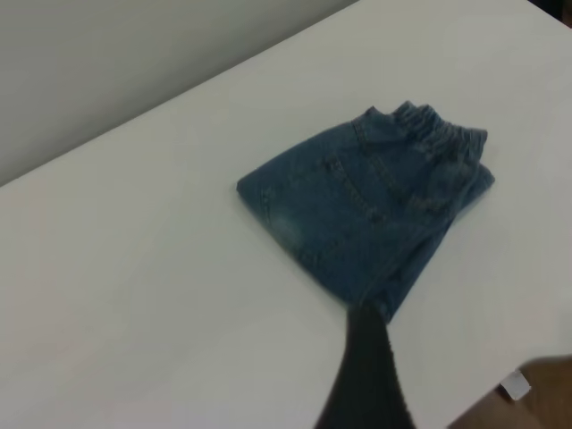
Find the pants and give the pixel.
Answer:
(357, 214)

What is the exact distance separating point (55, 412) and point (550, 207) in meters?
0.59

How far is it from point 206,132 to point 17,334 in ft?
1.13

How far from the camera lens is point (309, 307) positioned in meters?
0.59

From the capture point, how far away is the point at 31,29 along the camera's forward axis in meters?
0.61

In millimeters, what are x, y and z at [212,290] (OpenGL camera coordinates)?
(-88, -76, -605)

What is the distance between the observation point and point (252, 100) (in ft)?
2.59

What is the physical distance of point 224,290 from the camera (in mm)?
604

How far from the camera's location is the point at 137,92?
30.07 inches

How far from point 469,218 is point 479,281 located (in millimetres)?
86

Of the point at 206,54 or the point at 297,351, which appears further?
the point at 206,54

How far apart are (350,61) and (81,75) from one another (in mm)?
380

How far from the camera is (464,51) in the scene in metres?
0.84

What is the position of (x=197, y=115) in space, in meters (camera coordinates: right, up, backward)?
(-0.134, 0.149, -0.775)

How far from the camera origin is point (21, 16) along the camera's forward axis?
59.5 cm

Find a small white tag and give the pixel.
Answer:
(517,386)

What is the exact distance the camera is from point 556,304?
1.983 ft
